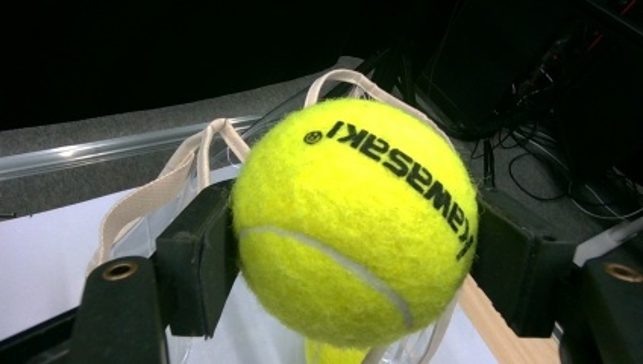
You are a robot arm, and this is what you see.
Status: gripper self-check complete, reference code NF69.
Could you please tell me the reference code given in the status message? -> NF69
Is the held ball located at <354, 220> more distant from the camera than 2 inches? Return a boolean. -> true
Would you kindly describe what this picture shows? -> A black gripper holds a bright yellow Kawasaki tennis ball above a clear container or bag with cream straps, with dark equipment and cables in the background.
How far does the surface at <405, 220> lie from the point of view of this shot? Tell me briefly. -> I'd estimate 2.7 inches.
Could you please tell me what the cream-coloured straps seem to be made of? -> The straps seem to be made of woven fabric.
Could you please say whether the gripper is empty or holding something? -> Holding something
